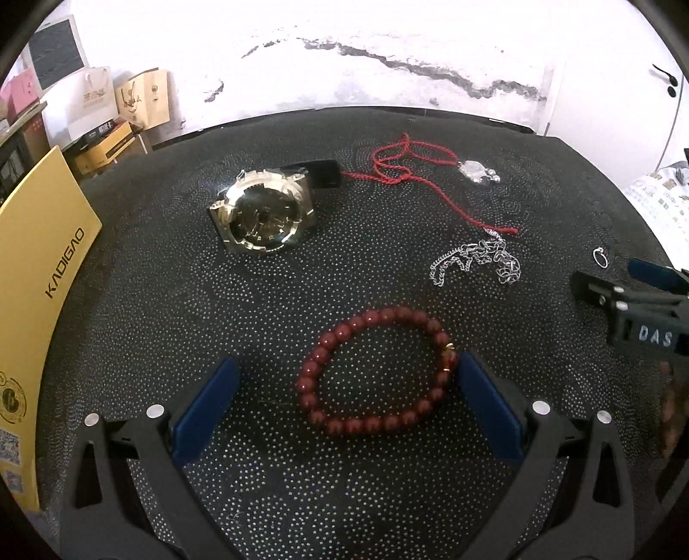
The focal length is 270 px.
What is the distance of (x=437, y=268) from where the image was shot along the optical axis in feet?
0.473

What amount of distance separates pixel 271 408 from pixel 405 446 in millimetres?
59

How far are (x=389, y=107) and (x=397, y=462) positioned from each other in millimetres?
1576

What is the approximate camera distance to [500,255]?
0.478 ft

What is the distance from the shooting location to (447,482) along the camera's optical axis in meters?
0.079

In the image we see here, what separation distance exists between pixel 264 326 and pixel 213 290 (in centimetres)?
4.1

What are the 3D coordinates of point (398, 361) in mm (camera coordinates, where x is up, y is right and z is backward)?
(-37, 24, -114)

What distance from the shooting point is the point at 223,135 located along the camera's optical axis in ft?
0.904

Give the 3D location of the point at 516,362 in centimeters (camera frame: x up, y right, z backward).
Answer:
(-4.2, 8.7, -10.8)

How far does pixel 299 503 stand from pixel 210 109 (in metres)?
1.665

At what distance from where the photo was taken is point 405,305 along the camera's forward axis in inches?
5.14

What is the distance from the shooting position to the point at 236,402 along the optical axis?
103 millimetres

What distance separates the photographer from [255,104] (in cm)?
116.3

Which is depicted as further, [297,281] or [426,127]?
[426,127]

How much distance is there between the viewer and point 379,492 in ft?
0.261

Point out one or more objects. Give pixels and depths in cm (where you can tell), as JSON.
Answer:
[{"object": "silver chain", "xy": [476, 259]}, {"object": "red cord necklace", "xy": [405, 176]}, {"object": "dark red bead bracelet", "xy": [377, 371]}, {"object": "gold watch", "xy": [263, 216], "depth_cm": 13.6}, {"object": "yellow box", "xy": [35, 302]}]

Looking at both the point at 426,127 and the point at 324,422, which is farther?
the point at 426,127

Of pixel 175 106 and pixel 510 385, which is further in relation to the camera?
pixel 175 106
